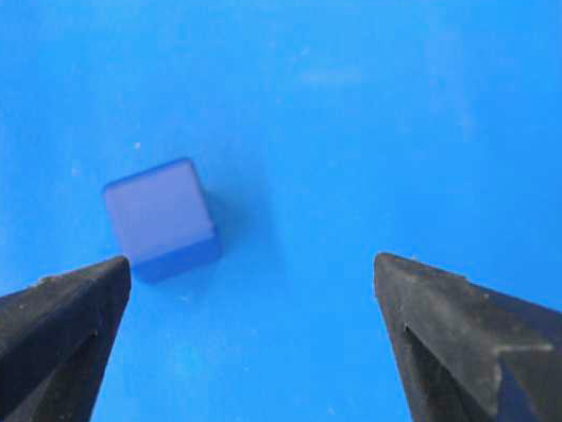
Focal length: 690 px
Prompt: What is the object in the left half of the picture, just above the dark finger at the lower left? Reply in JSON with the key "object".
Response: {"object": "blue block"}

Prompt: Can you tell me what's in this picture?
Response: A small blue block rests on a bright blue surface, with two dark gripper fingers reaching in from the bottom corners.

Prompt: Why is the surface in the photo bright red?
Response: It isn't red; it's bright blue.

Prompt: How far is point (201, 337) from the block near (162, 219)?
Response: 66 mm

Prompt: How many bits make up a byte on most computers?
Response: Eight bits

Prompt: From the camera, how far is the block near (162, 219)?
Response: 276 mm

